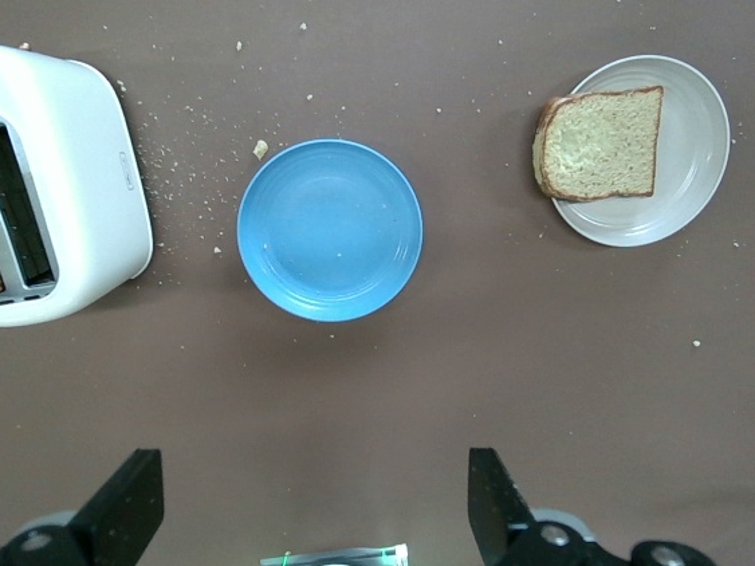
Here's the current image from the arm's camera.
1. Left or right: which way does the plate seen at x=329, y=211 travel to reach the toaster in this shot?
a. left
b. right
a
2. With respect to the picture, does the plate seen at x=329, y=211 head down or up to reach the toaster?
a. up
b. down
a
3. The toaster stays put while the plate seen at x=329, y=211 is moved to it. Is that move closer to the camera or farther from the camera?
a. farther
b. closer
b
